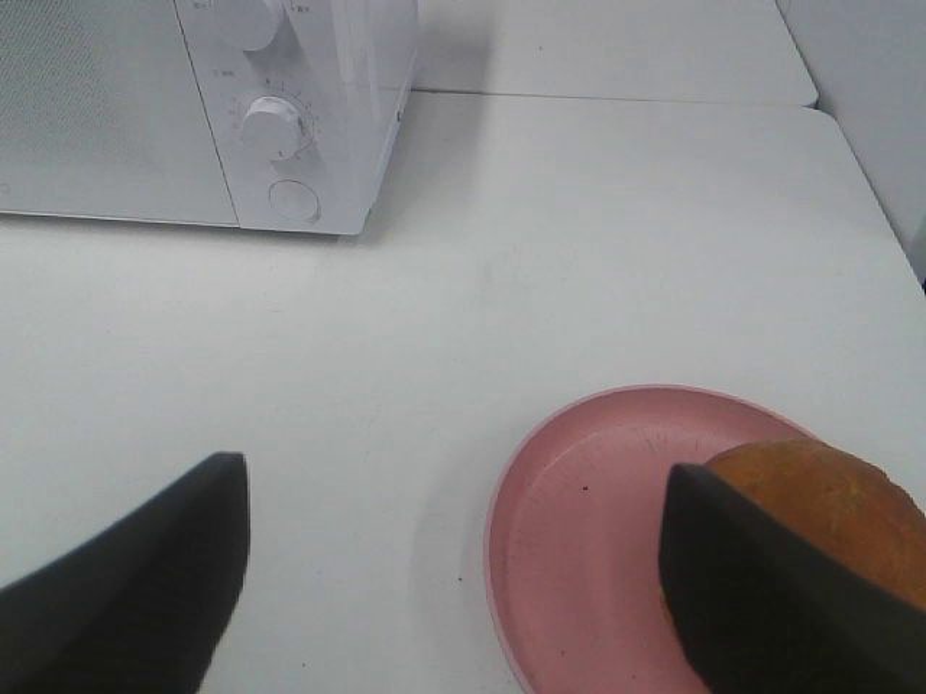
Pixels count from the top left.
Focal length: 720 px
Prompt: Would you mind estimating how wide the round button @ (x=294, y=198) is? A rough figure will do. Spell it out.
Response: Four centimetres.

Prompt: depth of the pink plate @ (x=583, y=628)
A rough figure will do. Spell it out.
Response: Thirty-four centimetres.

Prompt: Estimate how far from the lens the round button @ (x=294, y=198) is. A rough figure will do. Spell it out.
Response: Fifty-one centimetres.

